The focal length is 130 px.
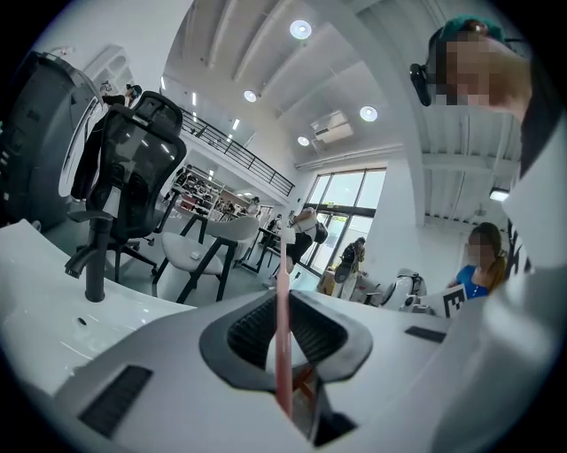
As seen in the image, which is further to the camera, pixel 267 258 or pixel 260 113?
pixel 260 113

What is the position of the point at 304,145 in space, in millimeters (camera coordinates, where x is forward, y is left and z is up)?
(5707, -1033, 3803)

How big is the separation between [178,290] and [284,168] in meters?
6.411

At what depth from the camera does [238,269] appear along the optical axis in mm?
1927

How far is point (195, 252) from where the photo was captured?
63.0 cm

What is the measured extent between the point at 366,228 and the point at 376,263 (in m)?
1.275

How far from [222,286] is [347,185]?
5.408m

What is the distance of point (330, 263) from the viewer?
4165mm

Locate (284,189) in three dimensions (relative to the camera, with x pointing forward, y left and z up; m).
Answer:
(6.374, -0.116, 1.764)

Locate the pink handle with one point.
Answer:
(282,350)

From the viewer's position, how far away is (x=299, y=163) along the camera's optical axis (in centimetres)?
637.0

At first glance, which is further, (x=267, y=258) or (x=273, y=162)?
(x=273, y=162)

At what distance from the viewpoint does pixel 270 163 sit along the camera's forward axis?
5.883 metres

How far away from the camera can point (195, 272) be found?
0.538 meters

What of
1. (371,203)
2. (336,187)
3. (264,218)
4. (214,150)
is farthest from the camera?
(264,218)

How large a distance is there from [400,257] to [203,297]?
3.650 metres

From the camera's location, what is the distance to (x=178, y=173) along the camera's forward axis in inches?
138.28

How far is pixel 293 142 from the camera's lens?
5.803 meters
